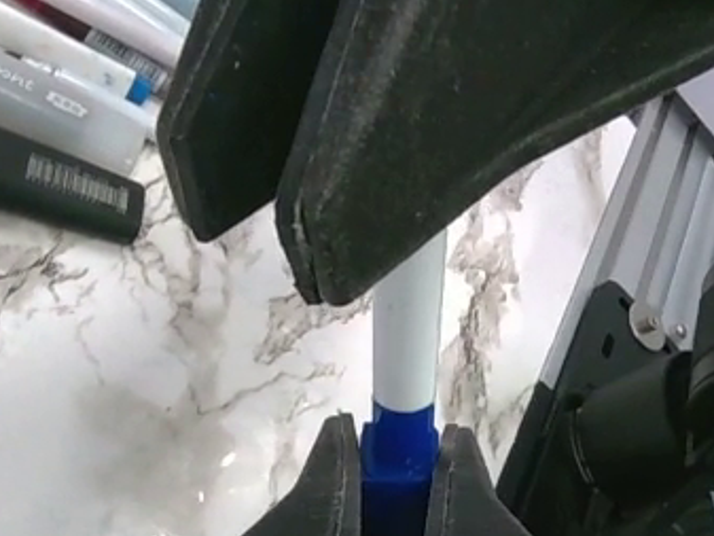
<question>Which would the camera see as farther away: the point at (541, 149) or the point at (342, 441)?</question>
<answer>The point at (342, 441)</answer>
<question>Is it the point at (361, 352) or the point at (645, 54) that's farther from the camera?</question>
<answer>The point at (361, 352)</answer>
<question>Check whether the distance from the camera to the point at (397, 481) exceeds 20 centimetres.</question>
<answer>No</answer>
